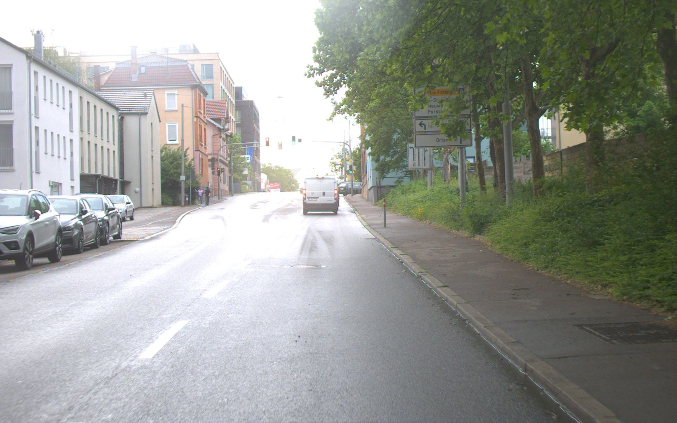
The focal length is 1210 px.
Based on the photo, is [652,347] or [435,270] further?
[435,270]

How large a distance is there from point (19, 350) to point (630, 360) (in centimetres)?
559

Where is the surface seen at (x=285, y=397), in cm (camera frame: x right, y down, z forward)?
(-37, 139, 889)

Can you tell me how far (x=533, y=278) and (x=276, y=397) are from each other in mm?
10084

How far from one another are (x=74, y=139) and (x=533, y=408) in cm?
5956

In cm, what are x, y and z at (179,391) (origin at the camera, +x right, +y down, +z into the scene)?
(-120, 140, 923)

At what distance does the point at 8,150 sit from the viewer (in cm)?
5805

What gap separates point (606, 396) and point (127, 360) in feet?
14.2

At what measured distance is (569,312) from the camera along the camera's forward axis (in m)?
13.7

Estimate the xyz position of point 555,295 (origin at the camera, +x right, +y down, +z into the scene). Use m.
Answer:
(2.87, 1.15, 15.81)

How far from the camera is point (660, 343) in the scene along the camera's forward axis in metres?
10.8

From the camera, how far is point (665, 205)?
15.8 m

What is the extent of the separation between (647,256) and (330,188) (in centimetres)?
5413

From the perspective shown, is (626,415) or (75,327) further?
(75,327)

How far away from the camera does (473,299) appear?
622 inches

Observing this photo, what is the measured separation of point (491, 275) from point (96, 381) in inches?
430

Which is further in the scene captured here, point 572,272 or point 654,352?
point 572,272

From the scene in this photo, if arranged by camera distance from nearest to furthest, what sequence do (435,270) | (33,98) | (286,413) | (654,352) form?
(286,413) → (654,352) → (435,270) → (33,98)

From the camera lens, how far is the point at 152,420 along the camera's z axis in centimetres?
804

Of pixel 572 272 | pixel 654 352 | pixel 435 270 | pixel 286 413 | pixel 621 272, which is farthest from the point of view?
pixel 435 270

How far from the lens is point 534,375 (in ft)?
32.4

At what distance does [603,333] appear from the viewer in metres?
11.7

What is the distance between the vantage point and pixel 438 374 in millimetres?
9985
